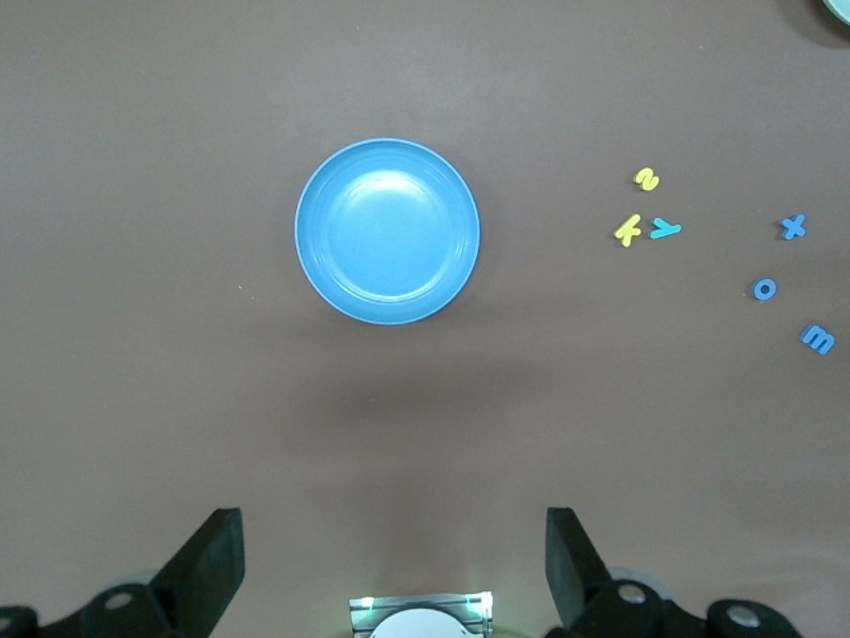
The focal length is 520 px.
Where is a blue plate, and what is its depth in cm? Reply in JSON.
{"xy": [388, 213], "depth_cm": 56.5}
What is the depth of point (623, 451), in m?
0.651
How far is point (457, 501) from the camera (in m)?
0.665
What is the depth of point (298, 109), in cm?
54.2
